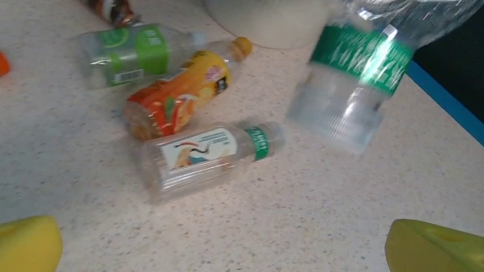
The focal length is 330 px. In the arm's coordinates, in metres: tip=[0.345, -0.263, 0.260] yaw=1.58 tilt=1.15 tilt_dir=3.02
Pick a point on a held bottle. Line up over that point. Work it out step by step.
Held bottle: pixel (370, 39)
Spot straight below the gripper: below the image
Error right in the image: about 0.053 m
Error up in the image: about 0.073 m
Image right, in the arm's axes = (cos(yaw), sin(yaw)) = (cos(1.58), sin(1.58)) = (-0.009, 1.000)
Image up, in the arm's axes = (-sin(yaw), cos(yaw)) = (-1.000, -0.009)
Move = error right * image right + error up * image up = 0.053 * (-0.009, 1.000) + 0.073 * (-1.000, -0.009) = (-0.073, 0.052) m
Target = tip + move = (0.345, -0.263) + (-0.073, 0.052) = (0.272, -0.211) m
Distance to move = sqrt((-0.073)^2 + 0.052^2) = 0.090 m
Lined up before moving (within 0.02 m)? 0.090 >= 0.02, so no
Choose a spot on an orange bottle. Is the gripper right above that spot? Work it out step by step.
Orange bottle: pixel (180, 93)
Spot straight below the gripper: below the image
Error right in the image: about 0.005 m
Error up in the image: about 0.205 m
Image right, in the arm's axes = (cos(yaw), sin(yaw)) = (cos(1.58), sin(1.58)) = (-0.009, 1.000)
Image up, in the arm's axes = (-sin(yaw), cos(yaw)) = (-1.000, -0.009)
Move = error right * image right + error up * image up = 0.005 * (-0.009, 1.000) + 0.205 * (-1.000, -0.009) = (-0.205, 0.003) m
Target = tip + move = (0.345, -0.263) + (-0.205, 0.003) = (0.140, -0.260) m
Distance to move = sqrt((-0.205)^2 + 0.003^2) = 0.205 m
Lined up (within 0.02 m)? 0.205 >= 0.02, so no
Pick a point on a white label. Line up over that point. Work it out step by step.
White label: pixel (205, 157)
Spot straight below the gripper: below the image
Error right in the image: about 0.036 m
Error up in the image: about 0.133 m
Image right, in the arm's axes = (cos(yaw), sin(yaw)) = (cos(1.58), sin(1.58)) = (-0.009, 1.000)
Image up, in the arm's axes = (-sin(yaw), cos(yaw)) = (-1.000, -0.009)
Move = error right * image right + error up * image up = 0.036 * (-0.009, 1.000) + 0.133 * (-1.000, -0.009) = (-0.133, 0.035) m
Target = tip + move = (0.345, -0.263) + (-0.133, 0.035) = (0.212, -0.228) m
Distance to move = sqrt((-0.133)^2 + 0.035^2) = 0.138 m
Lined up before moving (within 0.02 m)? 0.138 >= 0.02, so no
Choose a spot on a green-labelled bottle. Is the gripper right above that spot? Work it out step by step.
Green-labelled bottle: pixel (138, 54)
Spot straight below the gripper: below the image
Error right in the image: about -0.049 m
Error up in the image: about 0.258 m
Image right, in the arm's axes = (cos(yaw), sin(yaw)) = (cos(1.58), sin(1.58)) = (-0.009, 1.000)
Image up, in the arm's axes = (-sin(yaw), cos(yaw)) = (-1.000, -0.009)
Move = error right * image right + error up * image up = -0.049 * (-0.009, 1.000) + 0.258 * (-1.000, -0.009) = (-0.258, -0.051) m
Target = tip + move = (0.345, -0.263) + (-0.258, -0.051) = (0.087, -0.314) m
Distance to move = sqrt((-0.258)^2 + (-0.051)^2) = 0.263 m
Lined up (within 0.02 m)? 0.263 >= 0.02, so no
